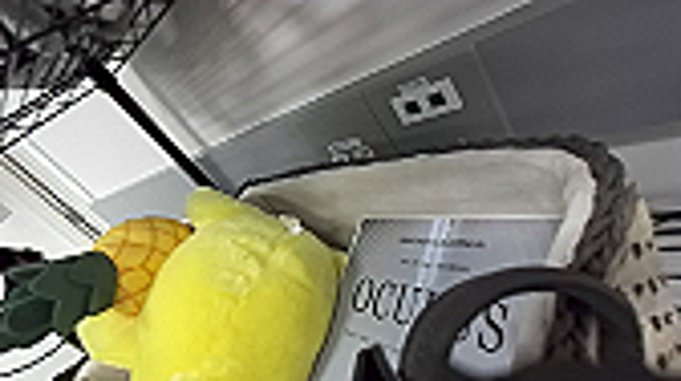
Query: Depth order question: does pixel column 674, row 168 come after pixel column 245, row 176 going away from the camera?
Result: no
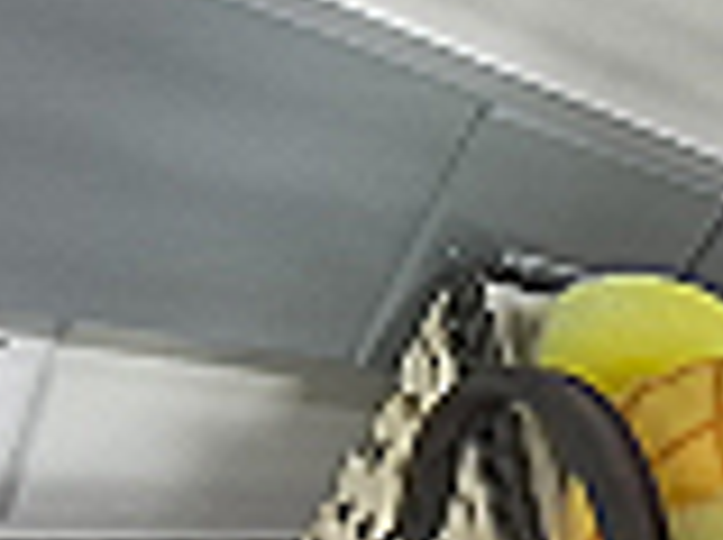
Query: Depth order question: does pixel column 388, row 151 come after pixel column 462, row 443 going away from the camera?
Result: yes
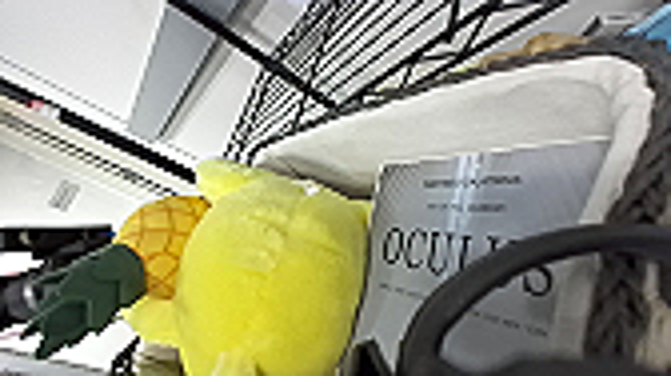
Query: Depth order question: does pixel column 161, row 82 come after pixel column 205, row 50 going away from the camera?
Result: yes
